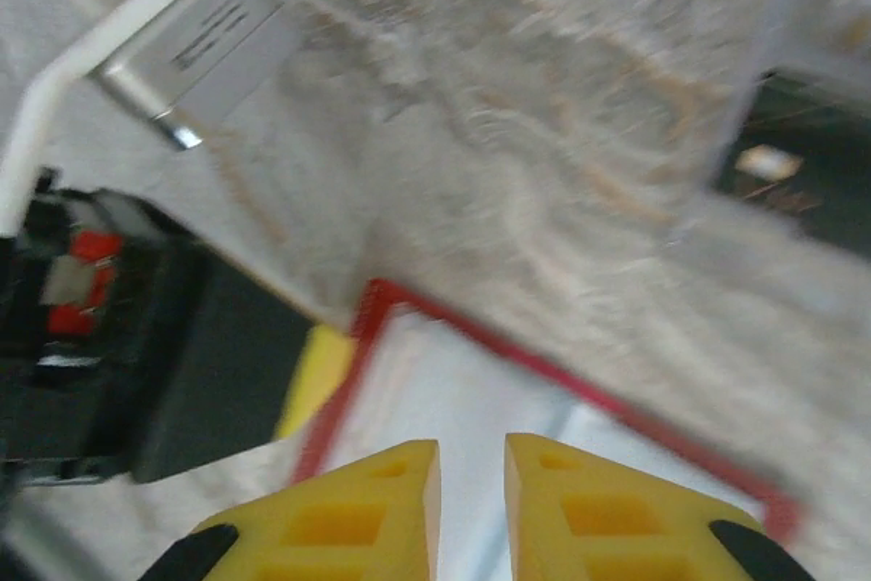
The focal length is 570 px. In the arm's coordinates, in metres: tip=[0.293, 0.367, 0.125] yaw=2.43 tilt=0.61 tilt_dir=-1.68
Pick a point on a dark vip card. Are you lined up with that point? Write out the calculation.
Dark vip card: pixel (836, 161)
Spot straight below the gripper: (586, 366)
Error right in the picture ≈ 0.076 m
Error up in the picture ≈ 0.062 m
Picture right, in the arm's axes = (cos(yaw), sin(yaw)) = (cos(2.43), sin(2.43)) = (-0.757, 0.653)
Picture up, in the arm's axes = (-sin(yaw), cos(yaw)) = (-0.653, -0.757)
Move = error right × picture right + error up × picture up = 0.076 × (-0.757, 0.653) + 0.062 × (-0.653, -0.757) = (-0.098, 0.003) m
Goal = tip + move = (0.293, 0.367) + (-0.098, 0.003) = (0.195, 0.370) m
Distance to move = √((-0.098)² + 0.003²) = 0.098 m
Lined up (within 0.02 m)? 0.098 ≥ 0.02, so no
